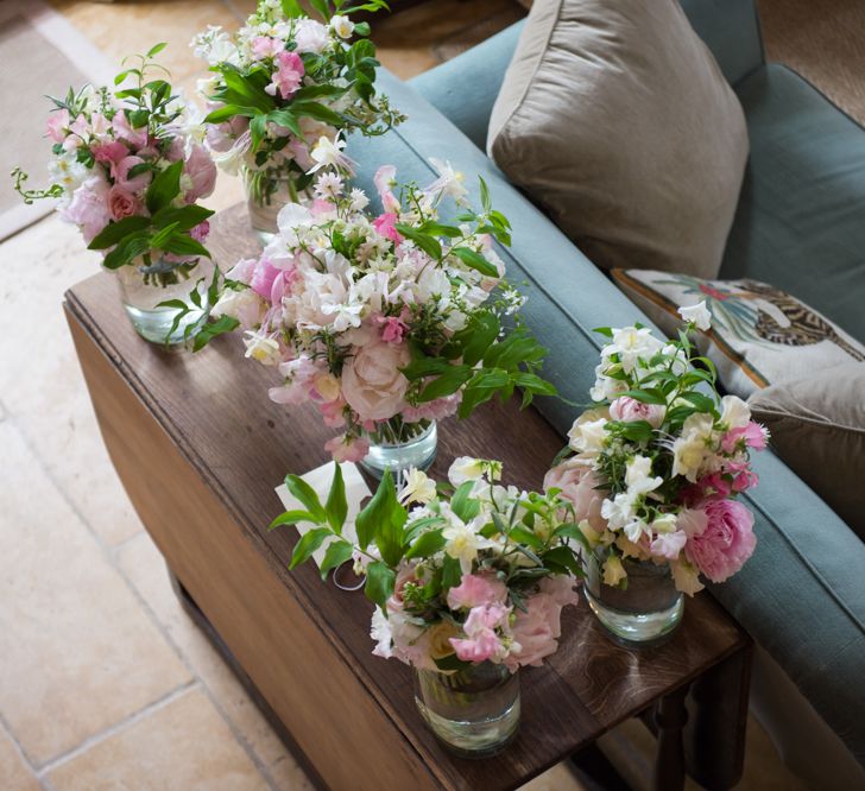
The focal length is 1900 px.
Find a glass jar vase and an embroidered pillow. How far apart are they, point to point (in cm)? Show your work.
Glass jar vase: at (469, 707), depth: about 165.7 cm
Embroidered pillow: at (746, 327), depth: about 210.2 cm
Difference in the image plane: about 47.0 cm
Depth difference = 210.2 - 165.7 = 44.5 cm
Straight-line distance = sqrt(difference in the image plane^2 + depth difference^2) = sqrt(47.0^2 + 44.5^2) = 64.7 cm
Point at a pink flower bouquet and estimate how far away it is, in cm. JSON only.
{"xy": [385, 310], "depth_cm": 166.6}
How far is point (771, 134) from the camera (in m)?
2.60
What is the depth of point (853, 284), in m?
2.42
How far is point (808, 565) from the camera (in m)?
1.78
